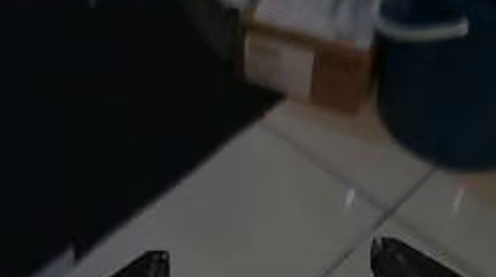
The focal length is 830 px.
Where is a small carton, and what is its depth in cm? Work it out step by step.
Position in the image: (306, 27)
Edge pixels: (248, 8), (372, 37)
Apparent span = √((372 − 248)² + (37 − 8)²) = 127 px
Physical span ≈ 15.0 cm
Depth = focal length × physical span ÷ apparent span = 830 × 15.0 ÷ 127 = 98.0 cm
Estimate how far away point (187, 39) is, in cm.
109.4
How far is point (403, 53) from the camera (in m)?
0.914
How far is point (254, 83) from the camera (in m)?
1.050
